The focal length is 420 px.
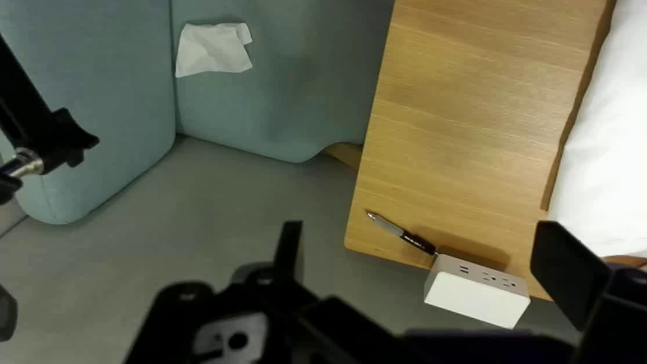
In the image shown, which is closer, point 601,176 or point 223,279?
point 601,176

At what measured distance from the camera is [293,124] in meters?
0.959

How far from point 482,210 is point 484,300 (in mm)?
137

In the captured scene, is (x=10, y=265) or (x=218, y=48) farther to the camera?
(x=218, y=48)

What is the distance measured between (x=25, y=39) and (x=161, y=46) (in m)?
0.291

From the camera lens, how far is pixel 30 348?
1.760 ft

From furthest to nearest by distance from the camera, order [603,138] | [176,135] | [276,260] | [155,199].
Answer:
[176,135], [155,199], [603,138], [276,260]

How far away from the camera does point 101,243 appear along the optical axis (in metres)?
0.705

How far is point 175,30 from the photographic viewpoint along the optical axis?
83.9 centimetres

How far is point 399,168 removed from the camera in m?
0.656

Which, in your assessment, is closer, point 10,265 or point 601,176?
point 601,176

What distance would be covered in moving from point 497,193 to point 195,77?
0.653 meters

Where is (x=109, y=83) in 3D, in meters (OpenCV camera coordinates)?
(-0.345, -0.159, 0.701)

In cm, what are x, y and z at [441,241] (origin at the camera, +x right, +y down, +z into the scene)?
(19.6, 10.0, 70.1)

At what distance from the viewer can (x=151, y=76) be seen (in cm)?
80.9

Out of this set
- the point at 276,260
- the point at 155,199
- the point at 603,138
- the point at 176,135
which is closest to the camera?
the point at 276,260

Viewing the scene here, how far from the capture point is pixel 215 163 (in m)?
0.955

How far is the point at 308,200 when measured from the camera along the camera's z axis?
2.927 feet

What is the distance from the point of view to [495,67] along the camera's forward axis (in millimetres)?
552

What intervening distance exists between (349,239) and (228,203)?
0.257 m

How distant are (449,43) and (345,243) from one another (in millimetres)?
378

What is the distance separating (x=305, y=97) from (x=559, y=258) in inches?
32.12

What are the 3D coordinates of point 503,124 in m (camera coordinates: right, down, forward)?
(0.250, -0.080, 0.584)
